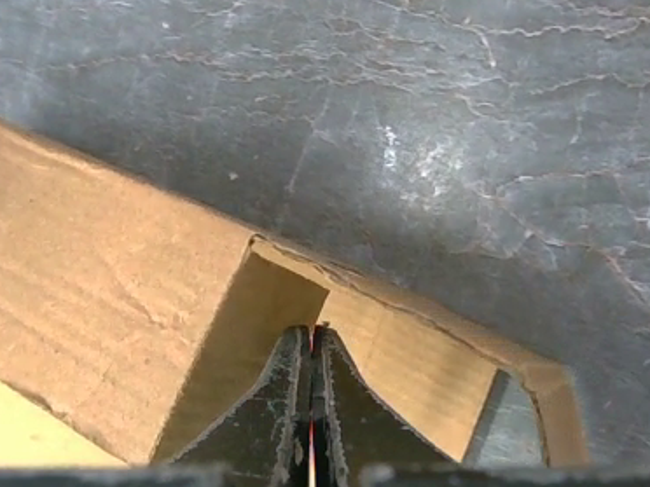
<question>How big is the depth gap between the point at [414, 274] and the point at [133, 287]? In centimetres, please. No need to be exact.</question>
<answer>about 7 centimetres</answer>
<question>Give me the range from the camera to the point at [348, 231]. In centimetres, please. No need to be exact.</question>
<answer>about 22 centimetres</answer>
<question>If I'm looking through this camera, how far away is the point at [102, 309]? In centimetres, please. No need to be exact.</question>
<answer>about 14 centimetres</answer>
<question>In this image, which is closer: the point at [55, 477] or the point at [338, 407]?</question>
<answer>the point at [55, 477]</answer>
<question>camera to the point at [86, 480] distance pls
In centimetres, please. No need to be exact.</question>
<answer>about 3 centimetres</answer>
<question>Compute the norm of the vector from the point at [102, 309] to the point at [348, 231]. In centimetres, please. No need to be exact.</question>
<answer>about 10 centimetres</answer>
